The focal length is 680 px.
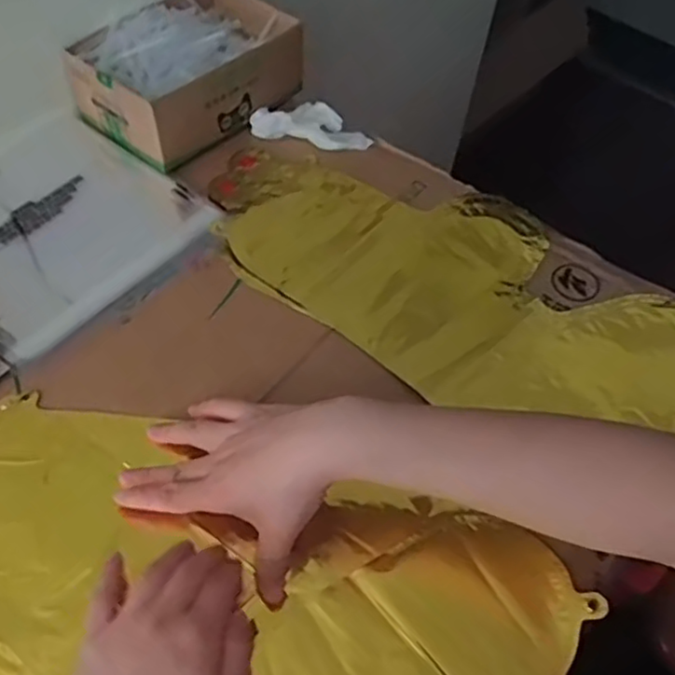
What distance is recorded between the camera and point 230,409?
441 millimetres

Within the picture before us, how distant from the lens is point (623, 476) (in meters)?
0.356

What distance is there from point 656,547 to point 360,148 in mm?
432

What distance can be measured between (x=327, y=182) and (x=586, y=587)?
0.390m

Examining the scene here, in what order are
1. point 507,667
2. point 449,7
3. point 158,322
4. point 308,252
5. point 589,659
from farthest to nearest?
point 449,7, point 589,659, point 308,252, point 158,322, point 507,667

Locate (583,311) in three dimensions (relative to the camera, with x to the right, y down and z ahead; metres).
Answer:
(0.192, -0.019, 0.555)

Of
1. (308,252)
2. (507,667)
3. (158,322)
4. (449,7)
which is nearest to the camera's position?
(507,667)

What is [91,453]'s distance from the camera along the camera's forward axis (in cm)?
44.9

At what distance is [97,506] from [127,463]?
0.113 ft

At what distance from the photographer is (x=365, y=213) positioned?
1.987 feet

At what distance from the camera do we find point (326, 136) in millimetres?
656

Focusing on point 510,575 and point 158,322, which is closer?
point 510,575

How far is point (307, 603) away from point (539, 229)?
0.380 m

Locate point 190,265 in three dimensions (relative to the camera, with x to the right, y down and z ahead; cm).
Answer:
(-12.1, -5.9, 55.6)

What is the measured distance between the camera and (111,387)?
489mm

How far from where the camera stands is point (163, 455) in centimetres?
45.3

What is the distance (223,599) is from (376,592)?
9.8 cm

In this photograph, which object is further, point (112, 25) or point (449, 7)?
point (449, 7)

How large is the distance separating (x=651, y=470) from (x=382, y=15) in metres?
1.081

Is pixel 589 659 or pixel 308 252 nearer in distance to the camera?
pixel 308 252

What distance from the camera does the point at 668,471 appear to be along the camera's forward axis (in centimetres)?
35.4

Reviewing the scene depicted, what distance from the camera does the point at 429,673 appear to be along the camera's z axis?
1.293 ft

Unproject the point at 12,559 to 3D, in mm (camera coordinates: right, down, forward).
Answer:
(-202, 138, 405)
